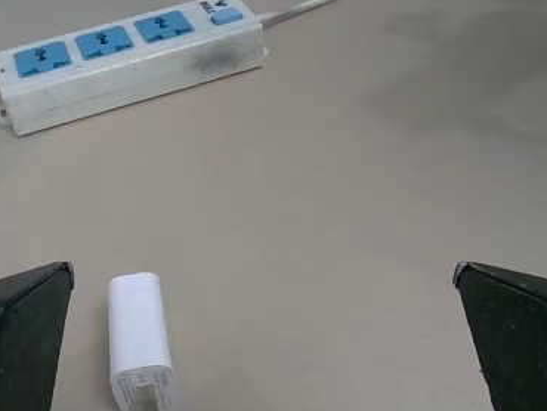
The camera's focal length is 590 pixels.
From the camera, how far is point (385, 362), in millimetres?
It's about 252 mm away.
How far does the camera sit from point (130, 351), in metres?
The depth is 0.218 m.
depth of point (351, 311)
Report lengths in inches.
Roughly 10.6 in from the viewpoint.
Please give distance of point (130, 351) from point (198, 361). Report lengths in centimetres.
Straight line: 4.1 cm.
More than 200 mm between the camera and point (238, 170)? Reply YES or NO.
YES.
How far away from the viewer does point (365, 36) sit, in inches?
Close to 17.1 in.
